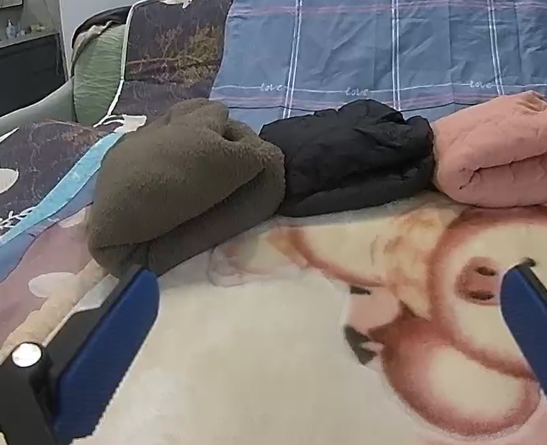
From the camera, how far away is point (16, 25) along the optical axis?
9.852 ft

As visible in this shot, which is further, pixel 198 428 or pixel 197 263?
pixel 197 263

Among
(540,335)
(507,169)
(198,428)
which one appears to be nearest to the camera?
(540,335)

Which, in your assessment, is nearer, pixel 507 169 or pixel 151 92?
pixel 507 169

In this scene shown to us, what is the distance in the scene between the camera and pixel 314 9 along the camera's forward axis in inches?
46.44

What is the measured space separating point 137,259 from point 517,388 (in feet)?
1.33

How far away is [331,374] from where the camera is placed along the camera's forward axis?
1.047ft

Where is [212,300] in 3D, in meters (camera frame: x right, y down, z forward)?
(-0.061, 0.078, 0.418)

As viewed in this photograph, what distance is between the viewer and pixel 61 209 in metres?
0.67

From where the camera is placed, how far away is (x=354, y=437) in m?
0.26

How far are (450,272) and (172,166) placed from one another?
31.6 centimetres

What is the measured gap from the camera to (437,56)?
3.543 feet

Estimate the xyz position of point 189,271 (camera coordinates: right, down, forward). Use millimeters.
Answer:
(-95, 56, 470)

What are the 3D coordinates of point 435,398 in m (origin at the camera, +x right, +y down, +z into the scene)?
(0.114, 0.135, 0.280)

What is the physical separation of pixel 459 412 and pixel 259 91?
3.532ft

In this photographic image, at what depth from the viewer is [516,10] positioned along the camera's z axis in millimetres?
1009

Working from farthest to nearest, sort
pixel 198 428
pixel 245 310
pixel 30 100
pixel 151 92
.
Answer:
pixel 30 100 > pixel 151 92 > pixel 245 310 > pixel 198 428

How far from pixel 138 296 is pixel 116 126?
1.24 meters

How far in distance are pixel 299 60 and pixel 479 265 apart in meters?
0.95

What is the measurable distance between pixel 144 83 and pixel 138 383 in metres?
1.21

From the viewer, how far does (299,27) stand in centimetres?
118.6

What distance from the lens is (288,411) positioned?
0.29 m

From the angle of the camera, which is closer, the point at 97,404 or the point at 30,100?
the point at 97,404
